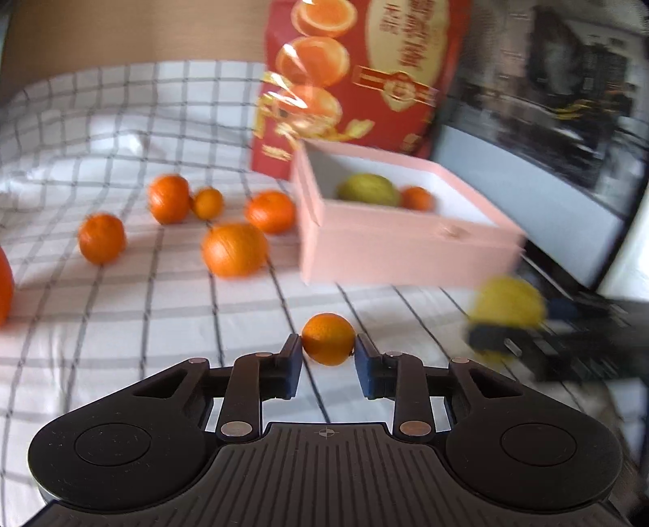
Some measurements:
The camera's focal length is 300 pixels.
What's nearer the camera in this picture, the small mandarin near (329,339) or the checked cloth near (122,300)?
It's the small mandarin.
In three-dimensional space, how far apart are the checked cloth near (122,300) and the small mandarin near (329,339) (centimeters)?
roughly 15.0 cm
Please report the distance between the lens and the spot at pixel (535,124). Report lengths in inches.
It's roughly 11.7 in from the lens.
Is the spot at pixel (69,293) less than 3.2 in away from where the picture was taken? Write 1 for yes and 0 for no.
0
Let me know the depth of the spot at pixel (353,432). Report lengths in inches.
The depth is 2.4 in.
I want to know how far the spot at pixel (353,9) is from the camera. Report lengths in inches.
Estimated at 10.9 in.
